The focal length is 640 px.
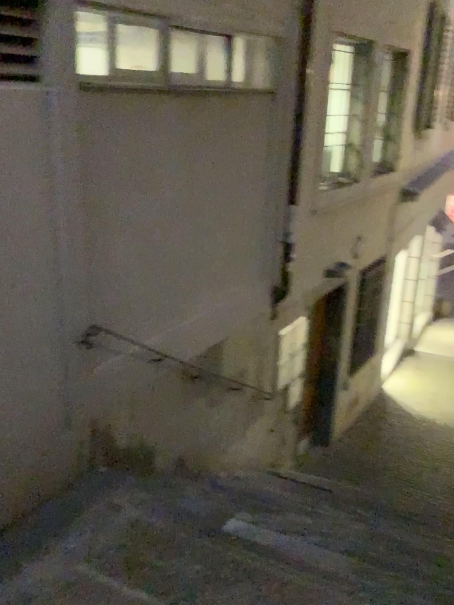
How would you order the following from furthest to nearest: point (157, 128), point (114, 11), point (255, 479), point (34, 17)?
point (255, 479) > point (157, 128) > point (114, 11) > point (34, 17)

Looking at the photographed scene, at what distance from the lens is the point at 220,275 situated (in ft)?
14.8

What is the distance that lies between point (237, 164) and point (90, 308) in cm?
166

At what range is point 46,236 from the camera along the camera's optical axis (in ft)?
9.71

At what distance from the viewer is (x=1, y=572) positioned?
2.78 meters

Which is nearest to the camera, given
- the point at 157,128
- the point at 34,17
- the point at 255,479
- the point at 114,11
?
the point at 34,17

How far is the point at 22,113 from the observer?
2711mm

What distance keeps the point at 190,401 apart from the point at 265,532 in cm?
167

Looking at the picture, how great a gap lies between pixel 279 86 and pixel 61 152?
2.32 meters

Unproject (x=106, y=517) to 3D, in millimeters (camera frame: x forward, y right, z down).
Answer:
(2609, -495, 884)

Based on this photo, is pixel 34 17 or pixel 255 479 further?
pixel 255 479

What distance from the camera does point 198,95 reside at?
3.82m

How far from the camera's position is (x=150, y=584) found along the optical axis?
1.84m

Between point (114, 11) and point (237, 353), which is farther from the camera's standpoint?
point (237, 353)

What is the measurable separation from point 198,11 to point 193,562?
2920mm

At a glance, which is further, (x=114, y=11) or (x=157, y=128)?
(x=157, y=128)

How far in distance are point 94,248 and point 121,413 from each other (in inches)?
40.2

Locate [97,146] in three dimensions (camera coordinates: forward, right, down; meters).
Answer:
(3.15, -0.63, -0.76)

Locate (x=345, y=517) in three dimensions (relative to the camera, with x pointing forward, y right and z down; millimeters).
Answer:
(3931, 744, 1349)

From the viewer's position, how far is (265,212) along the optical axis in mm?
4953

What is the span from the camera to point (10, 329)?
2.87 metres

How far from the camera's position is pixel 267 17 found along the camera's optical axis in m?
4.32

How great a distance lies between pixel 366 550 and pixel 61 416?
166 cm
